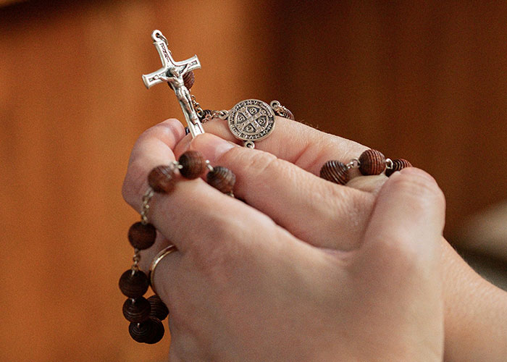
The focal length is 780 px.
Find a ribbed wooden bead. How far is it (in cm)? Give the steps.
Position in the image: (144, 330)
Edge pixels: (130, 333), (163, 326)
Apparent size = sqrt((163 - 130)^2 + (333 - 326)^2) = 34 px
Actual size: about 1.1 cm
Depth = focal length * actual size / apparent size = 780 * 1.1 / 34 = 25.2 cm
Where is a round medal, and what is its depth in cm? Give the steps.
Position in the image: (251, 120)
Edge pixels: (227, 122), (274, 117)
Apparent size = sqrt((274 - 227)^2 + (122 - 117)^2) = 47 px
Actual size: about 1.7 cm
Depth = focal length * actual size / apparent size = 780 * 1.7 / 47 = 28.2 cm
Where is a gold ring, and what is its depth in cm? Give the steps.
Position in the image: (157, 261)
Edge pixels: (151, 288), (171, 244)
Apparent size = sqrt((171 - 151)^2 + (288 - 244)^2) = 48 px
Actual size: about 1.5 cm
Depth = focal length * actual size / apparent size = 780 * 1.5 / 48 = 24.4 cm
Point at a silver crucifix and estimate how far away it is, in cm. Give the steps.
Position in the image: (175, 80)
Edge pixels: (153, 30), (199, 134)
Apparent size = sqrt((199 - 153)^2 + (134 - 30)^2) = 114 px
Actual size: about 4.0 cm
Depth = focal length * actual size / apparent size = 780 * 4.0 / 114 = 27.4 cm
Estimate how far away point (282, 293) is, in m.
0.213
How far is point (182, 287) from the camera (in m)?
0.228
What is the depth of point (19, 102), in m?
0.386
